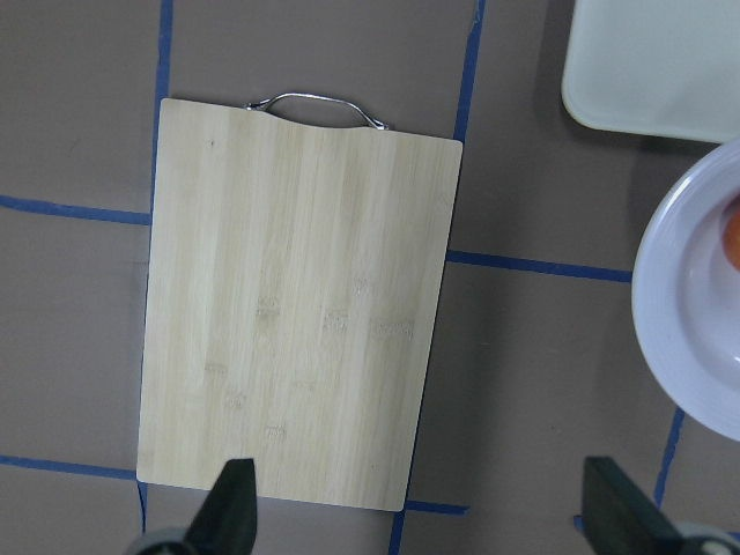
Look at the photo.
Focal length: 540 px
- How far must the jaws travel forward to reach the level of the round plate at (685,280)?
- About 28.7 cm
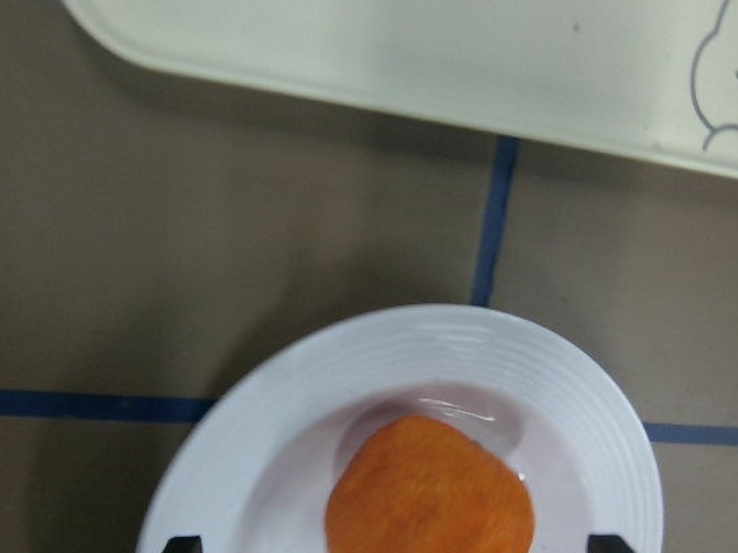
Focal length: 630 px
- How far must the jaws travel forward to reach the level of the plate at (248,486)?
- About 6.6 cm
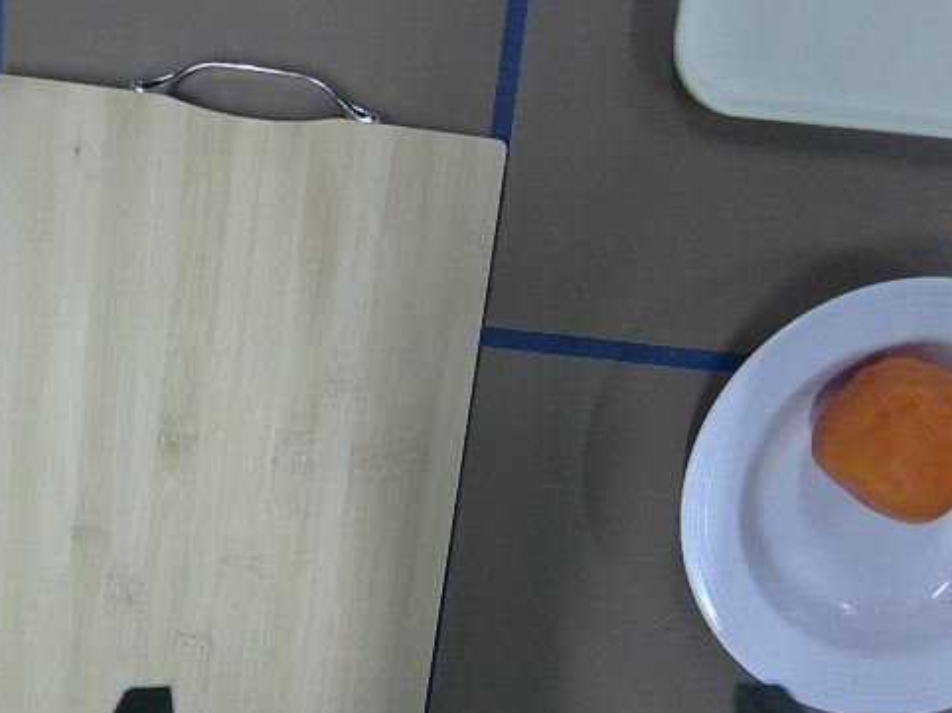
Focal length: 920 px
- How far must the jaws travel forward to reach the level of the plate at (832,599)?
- About 30.7 cm
